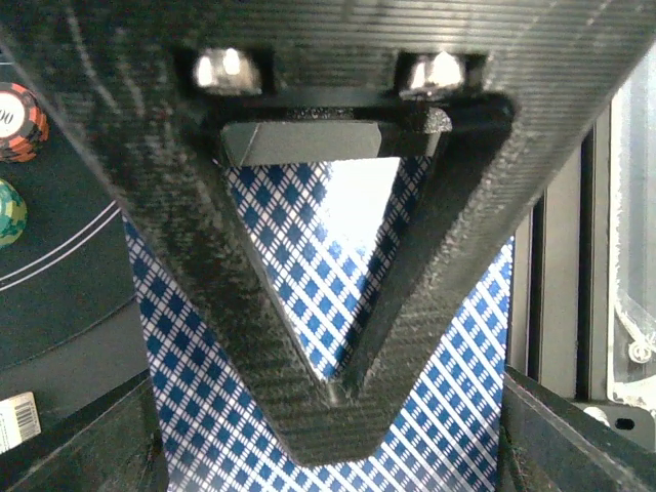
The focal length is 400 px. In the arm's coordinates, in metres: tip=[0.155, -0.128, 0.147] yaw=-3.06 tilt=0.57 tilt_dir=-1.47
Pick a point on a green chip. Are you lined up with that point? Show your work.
Green chip: at (12, 205)
Spot straight below the gripper: (331, 387)
Error right in the picture: about -0.184 m
Error up in the picture: about 0.073 m
Picture right, in the arm's axes = (cos(yaw), sin(yaw)) = (cos(-3.06), sin(-3.06)) = (-0.997, -0.082)
Picture up, in the arm's axes = (-sin(yaw), cos(yaw)) = (0.082, -0.997)
Move = error right * picture right + error up * picture up = -0.184 * (-0.997, -0.082) + 0.073 * (0.082, -0.997) = (0.189, -0.058) m
Goal = tip + move = (0.155, -0.128) + (0.189, -0.058) = (0.344, -0.186) m
Distance to move = sqrt(0.189^2 + (-0.058)^2) = 0.198 m
Lined up (within 0.02 m)? 0.198 >= 0.02, so no
